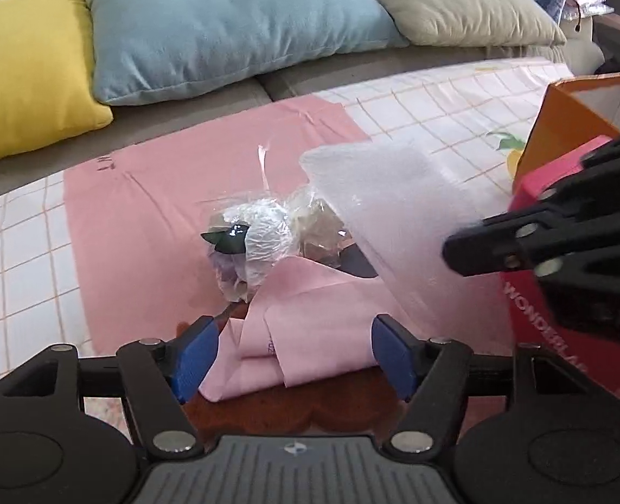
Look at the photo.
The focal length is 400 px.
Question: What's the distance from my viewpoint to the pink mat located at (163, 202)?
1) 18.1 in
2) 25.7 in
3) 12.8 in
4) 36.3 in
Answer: 3

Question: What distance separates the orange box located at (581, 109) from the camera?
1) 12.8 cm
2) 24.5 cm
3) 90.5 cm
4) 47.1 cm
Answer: 2

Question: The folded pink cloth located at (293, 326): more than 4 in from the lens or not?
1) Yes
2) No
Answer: 1

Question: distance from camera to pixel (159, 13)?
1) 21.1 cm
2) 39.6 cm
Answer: 2

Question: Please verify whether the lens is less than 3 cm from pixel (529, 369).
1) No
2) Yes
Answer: 1

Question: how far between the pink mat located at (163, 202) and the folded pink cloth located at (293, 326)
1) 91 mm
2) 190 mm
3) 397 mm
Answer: 2

